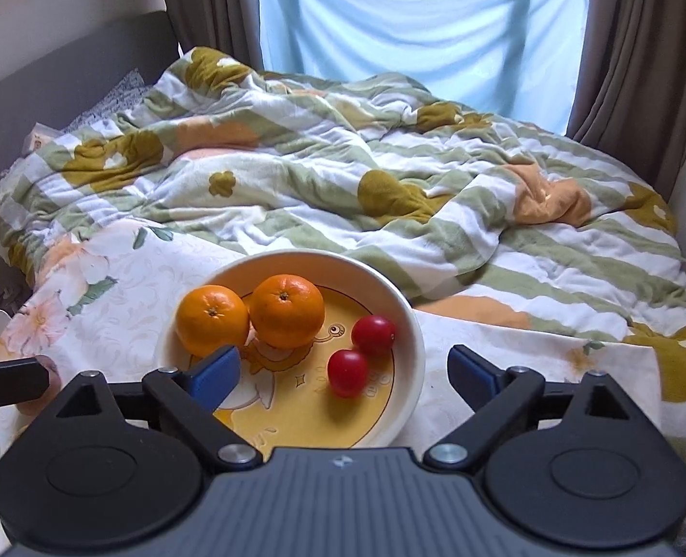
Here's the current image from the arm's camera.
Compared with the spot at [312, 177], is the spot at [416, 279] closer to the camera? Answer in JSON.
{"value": true}

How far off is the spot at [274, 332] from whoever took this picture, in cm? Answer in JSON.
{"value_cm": 25.0}

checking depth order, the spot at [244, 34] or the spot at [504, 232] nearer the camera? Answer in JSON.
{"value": "spot at [504, 232]"}

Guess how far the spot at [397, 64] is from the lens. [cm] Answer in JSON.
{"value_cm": 120.4}

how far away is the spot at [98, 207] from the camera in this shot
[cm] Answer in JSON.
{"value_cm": 73.5}

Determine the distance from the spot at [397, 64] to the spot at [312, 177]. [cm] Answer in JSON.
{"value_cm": 84.9}

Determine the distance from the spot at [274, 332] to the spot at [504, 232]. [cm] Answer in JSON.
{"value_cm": 54.7}

